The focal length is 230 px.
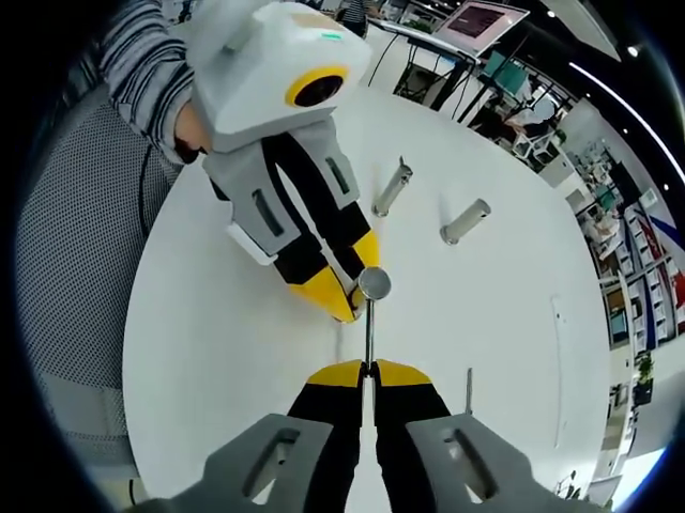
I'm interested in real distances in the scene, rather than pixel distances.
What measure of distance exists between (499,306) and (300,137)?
272 mm

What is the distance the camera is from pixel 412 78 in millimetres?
1673

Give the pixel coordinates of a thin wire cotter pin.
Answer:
(369,331)

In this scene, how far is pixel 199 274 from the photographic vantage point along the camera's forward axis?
15.1cm

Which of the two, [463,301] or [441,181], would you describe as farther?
[441,181]

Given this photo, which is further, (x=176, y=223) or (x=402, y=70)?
(x=402, y=70)

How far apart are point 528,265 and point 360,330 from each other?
0.305m

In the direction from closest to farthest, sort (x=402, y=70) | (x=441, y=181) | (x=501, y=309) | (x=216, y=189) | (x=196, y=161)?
(x=216, y=189) < (x=196, y=161) < (x=501, y=309) < (x=441, y=181) < (x=402, y=70)

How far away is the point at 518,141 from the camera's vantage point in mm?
1586

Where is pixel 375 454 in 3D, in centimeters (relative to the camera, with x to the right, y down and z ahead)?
(1.6, 15.6, 13.3)

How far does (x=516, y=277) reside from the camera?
0.269 metres

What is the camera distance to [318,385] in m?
0.080

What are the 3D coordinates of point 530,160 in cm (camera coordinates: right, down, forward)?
(251.3, -145.5, 230.1)

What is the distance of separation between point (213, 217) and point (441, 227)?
243mm

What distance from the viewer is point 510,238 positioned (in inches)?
11.83

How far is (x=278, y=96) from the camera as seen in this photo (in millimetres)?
66

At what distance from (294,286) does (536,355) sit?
13.10 inches

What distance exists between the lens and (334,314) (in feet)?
0.452
